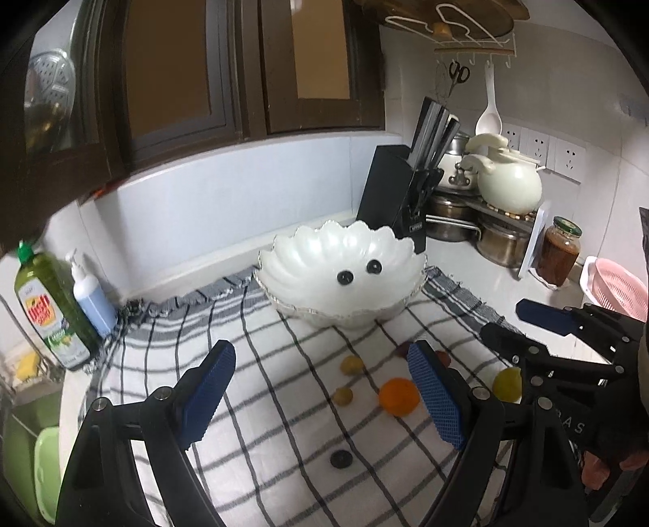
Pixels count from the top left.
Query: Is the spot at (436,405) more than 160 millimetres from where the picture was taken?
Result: No.
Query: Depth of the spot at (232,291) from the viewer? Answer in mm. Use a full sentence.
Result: The distance from the camera to the spot at (232,291) is 460 millimetres.
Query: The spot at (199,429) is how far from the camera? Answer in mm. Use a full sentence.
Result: From where the picture was taken, the spot at (199,429) is about 69 millimetres away.
